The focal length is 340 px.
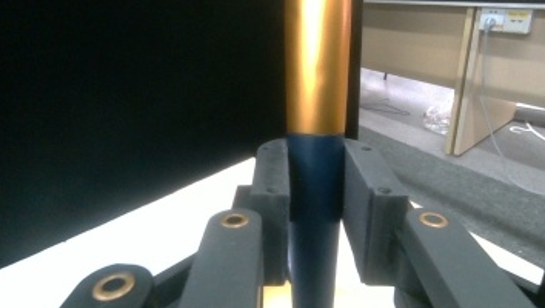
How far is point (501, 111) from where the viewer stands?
5.916ft

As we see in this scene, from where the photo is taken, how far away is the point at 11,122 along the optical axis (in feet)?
1.066

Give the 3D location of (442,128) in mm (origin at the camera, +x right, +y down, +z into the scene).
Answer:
(1006, -151, 1936)

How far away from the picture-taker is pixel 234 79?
45.3cm

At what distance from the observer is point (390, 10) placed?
1686 millimetres

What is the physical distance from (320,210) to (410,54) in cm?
181.9

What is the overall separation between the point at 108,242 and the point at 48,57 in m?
0.196

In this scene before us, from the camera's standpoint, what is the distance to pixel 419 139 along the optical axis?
73.41 inches

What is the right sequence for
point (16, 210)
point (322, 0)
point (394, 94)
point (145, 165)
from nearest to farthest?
point (322, 0)
point (16, 210)
point (145, 165)
point (394, 94)

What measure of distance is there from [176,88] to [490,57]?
145.6cm

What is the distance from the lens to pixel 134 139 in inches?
15.70

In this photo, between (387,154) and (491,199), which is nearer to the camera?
(491,199)

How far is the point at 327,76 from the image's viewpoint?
84 millimetres

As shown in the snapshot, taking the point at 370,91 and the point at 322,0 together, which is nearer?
the point at 322,0

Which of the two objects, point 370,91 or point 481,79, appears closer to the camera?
point 481,79

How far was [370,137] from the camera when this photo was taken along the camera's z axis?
2032 mm

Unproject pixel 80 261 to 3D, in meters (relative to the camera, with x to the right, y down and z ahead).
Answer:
(-0.194, 0.108, 0.347)

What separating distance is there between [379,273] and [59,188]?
0.385 meters

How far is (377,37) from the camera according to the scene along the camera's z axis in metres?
1.812

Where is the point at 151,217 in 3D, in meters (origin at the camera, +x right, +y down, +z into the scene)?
(-0.140, 0.074, 0.395)

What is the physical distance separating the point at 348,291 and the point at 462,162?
5.329 ft

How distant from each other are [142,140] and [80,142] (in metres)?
0.065

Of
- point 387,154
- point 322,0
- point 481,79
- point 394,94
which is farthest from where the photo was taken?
point 394,94
